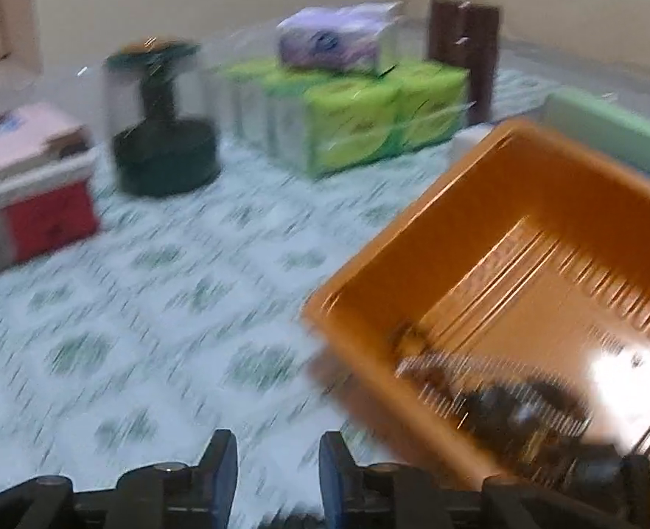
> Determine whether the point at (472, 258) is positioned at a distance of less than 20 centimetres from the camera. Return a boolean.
false
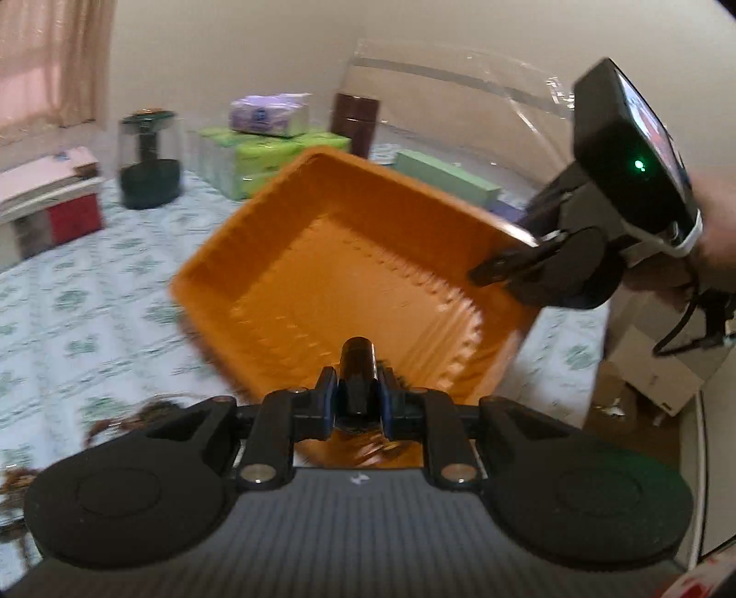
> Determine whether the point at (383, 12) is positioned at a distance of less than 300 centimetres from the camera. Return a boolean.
true
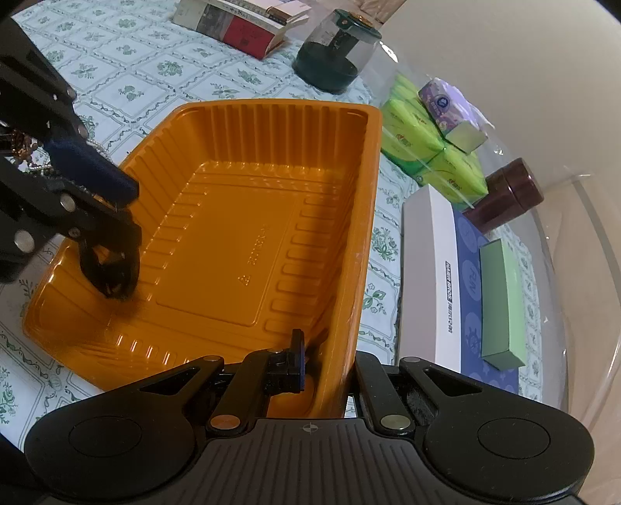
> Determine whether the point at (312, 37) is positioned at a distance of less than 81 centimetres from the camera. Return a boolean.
true
